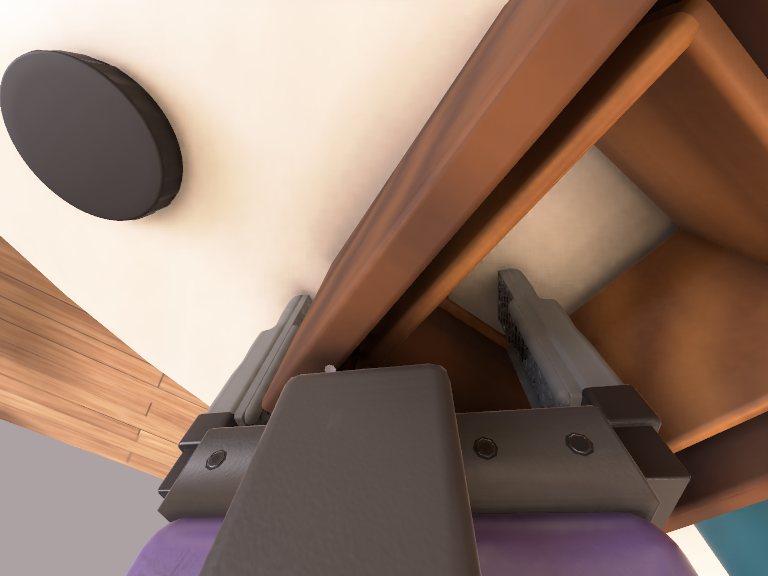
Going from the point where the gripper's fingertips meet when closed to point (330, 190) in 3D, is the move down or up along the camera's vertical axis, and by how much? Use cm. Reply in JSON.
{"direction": "up", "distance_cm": 5.2}

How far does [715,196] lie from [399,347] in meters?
0.096

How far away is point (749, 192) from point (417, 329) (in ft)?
0.312

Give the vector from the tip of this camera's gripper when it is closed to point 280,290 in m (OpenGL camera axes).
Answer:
(-0.065, 0.008, -0.003)

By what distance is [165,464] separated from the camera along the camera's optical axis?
168.7 centimetres

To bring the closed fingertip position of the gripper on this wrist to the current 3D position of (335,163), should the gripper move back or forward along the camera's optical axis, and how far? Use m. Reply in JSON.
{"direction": "back", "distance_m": 0.031}

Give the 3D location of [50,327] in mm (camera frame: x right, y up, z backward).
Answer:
(-1350, -160, -1215)

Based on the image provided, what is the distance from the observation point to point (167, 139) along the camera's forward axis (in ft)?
0.397

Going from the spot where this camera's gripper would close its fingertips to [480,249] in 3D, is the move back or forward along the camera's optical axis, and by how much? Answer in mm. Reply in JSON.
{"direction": "back", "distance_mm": 95}

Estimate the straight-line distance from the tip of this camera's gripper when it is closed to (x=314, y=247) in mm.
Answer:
54

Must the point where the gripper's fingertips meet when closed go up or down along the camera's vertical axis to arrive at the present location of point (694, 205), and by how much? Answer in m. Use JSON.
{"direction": "up", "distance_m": 0.035}

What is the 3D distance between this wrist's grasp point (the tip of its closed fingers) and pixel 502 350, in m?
0.058

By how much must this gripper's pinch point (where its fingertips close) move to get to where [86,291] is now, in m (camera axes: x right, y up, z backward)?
(-0.178, 0.007, -0.012)

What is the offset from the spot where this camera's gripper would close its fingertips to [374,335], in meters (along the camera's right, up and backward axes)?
(-0.013, -0.004, 0.073)

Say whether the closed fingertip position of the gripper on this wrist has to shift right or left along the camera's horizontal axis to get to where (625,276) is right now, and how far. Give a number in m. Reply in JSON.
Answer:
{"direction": "right", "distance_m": 0.096}

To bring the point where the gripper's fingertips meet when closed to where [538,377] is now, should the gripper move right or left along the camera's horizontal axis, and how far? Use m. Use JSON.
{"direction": "right", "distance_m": 0.042}

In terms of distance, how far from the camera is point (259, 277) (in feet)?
0.516

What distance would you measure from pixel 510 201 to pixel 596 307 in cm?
10.9

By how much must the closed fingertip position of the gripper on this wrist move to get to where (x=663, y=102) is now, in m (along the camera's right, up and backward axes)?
(0.046, 0.046, 0.098)

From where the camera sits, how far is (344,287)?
0.198ft
